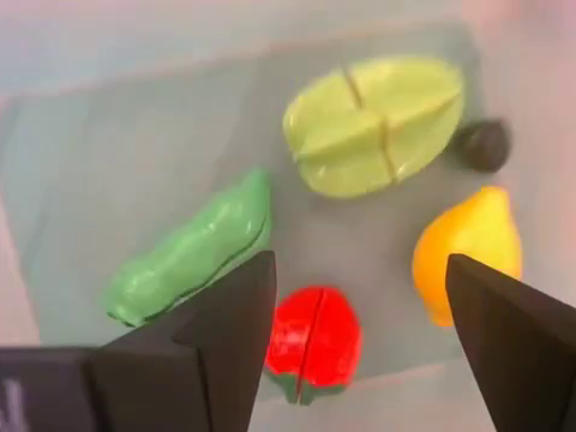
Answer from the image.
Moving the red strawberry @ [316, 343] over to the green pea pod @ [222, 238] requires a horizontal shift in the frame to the left.
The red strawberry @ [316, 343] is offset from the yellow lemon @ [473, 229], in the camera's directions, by 5.8 cm to the left, 4.5 cm down and 1.1 cm forward.
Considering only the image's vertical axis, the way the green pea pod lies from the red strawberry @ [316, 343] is up.
